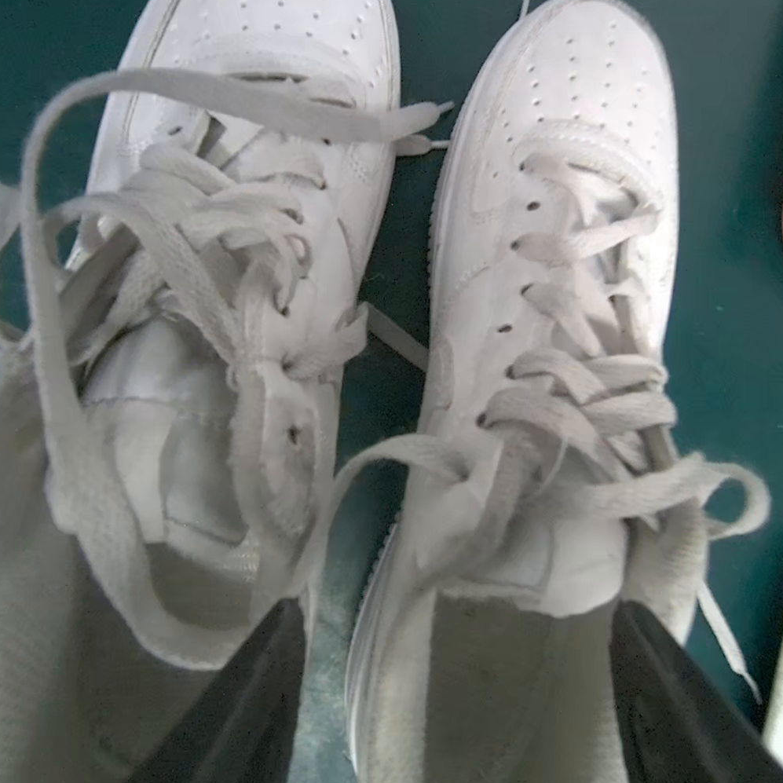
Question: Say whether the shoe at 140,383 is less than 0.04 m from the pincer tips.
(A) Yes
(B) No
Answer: (B)

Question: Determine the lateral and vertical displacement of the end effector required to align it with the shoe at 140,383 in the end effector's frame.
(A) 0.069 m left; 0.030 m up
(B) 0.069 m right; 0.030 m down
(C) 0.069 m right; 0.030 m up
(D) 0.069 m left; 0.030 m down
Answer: (A)

